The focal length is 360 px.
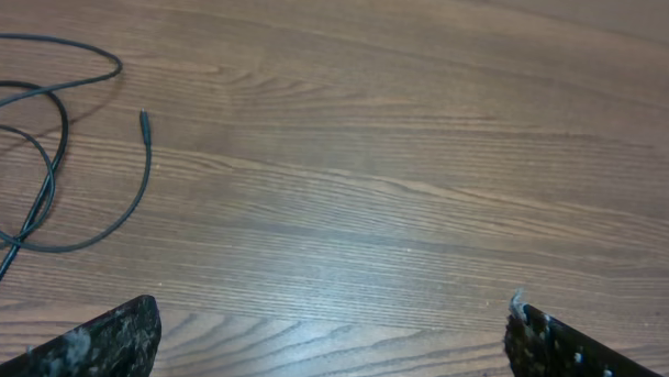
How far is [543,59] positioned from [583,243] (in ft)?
1.022

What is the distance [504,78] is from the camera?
1.740 feet

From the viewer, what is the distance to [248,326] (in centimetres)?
31.4

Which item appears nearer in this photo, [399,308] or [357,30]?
[399,308]

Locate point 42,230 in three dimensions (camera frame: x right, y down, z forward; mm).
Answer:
(-259, 37, 315)

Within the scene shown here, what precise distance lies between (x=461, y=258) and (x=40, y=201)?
415 mm

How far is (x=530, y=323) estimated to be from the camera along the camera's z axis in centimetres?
8.4

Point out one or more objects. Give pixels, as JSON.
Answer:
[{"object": "cables", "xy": [52, 173]}]

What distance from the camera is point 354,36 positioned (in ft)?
1.659

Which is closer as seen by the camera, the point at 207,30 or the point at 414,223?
the point at 414,223

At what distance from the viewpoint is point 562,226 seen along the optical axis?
43.1 cm

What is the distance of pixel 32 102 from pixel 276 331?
1.113ft

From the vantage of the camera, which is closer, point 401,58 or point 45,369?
point 45,369

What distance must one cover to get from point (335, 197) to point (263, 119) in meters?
0.125

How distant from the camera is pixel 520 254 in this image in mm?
401

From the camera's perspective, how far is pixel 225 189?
366mm

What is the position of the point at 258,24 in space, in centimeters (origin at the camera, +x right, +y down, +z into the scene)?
(-10.1, -21.9, 47.9)

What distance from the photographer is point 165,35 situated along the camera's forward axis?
44.0cm
